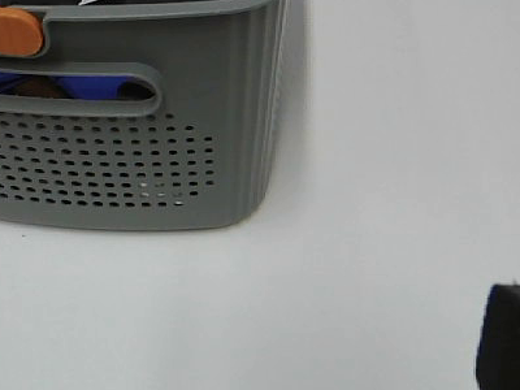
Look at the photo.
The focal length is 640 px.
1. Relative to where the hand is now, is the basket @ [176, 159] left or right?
The basket @ [176, 159]? left.
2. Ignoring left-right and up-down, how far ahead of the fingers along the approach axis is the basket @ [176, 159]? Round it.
The basket @ [176, 159] is 10 inches ahead.
